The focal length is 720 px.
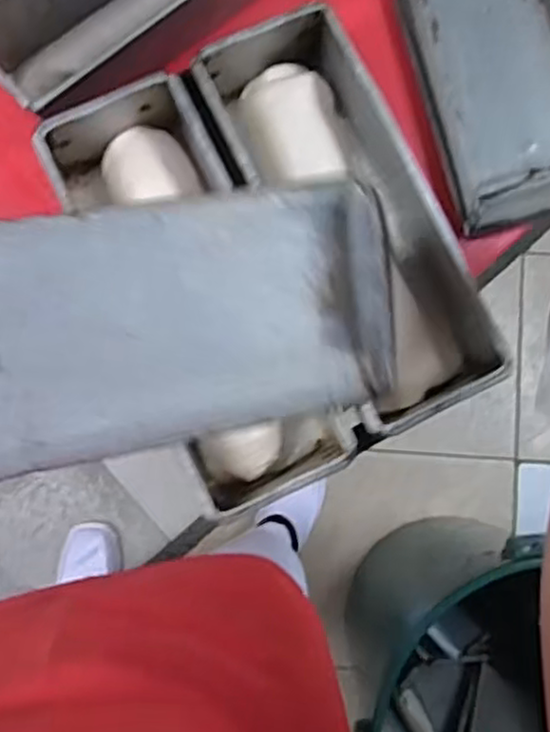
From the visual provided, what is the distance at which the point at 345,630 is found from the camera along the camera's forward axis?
51.96 inches

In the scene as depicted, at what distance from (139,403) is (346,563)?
3.374 feet

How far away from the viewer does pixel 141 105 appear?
24.70 inches

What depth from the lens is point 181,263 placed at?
39.1 cm

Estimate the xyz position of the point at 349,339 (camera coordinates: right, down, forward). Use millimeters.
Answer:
(43, -16, 423)

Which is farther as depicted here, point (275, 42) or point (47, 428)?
point (275, 42)

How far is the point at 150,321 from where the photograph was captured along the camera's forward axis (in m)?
0.389

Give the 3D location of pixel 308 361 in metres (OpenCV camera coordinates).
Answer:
(0.019, -0.003, 0.419)

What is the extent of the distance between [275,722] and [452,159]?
49.9cm

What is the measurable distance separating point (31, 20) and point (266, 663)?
520mm

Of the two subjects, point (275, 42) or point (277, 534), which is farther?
point (277, 534)

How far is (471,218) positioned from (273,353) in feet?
1.116

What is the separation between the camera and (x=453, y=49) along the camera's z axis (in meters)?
0.687

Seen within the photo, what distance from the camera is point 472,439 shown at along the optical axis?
4.433 ft

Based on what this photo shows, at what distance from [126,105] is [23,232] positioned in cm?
30.5

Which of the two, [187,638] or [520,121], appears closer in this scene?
[187,638]

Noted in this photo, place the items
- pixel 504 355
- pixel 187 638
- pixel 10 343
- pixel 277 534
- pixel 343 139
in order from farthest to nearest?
1. pixel 277 534
2. pixel 343 139
3. pixel 504 355
4. pixel 187 638
5. pixel 10 343

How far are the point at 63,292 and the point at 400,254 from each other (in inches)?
15.66

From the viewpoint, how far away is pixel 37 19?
547 millimetres

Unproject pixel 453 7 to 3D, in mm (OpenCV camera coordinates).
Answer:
(172, -345, 685)

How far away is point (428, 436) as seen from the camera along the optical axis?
1366mm

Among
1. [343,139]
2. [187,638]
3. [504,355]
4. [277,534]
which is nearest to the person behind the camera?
[187,638]

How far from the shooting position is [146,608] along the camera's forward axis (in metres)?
0.576
